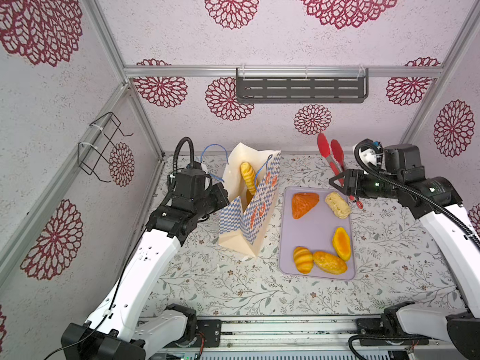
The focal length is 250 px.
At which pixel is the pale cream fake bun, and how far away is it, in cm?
(342, 210), 98.2 cm
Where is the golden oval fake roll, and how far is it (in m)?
(328, 263), 0.843 m
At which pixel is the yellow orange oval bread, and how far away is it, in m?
(341, 239), 0.912 m
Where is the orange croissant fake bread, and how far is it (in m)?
(301, 206), 0.998 m
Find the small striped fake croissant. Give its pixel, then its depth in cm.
(303, 258), 87.2 cm
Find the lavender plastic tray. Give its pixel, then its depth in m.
(320, 219), 1.001 m
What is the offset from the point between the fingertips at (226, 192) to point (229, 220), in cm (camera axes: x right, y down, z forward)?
0.6, 8.9, 1.5
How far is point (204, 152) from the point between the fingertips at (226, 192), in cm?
13.7
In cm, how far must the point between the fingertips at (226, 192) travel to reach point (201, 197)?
18.7
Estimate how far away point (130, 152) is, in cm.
103.5
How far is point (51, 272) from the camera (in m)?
0.66
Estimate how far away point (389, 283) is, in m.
0.85
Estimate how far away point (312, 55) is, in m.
0.93
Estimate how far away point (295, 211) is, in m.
1.00
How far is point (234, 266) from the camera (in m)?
0.89
